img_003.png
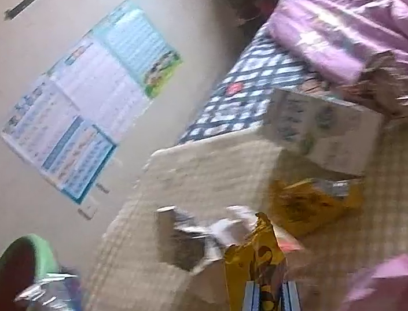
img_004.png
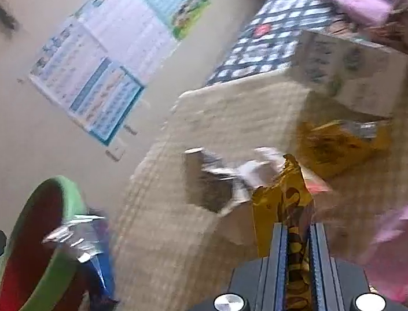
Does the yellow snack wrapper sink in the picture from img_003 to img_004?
No.
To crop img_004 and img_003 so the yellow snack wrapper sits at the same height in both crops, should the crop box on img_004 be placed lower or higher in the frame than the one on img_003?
Higher.
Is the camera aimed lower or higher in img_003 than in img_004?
Higher.
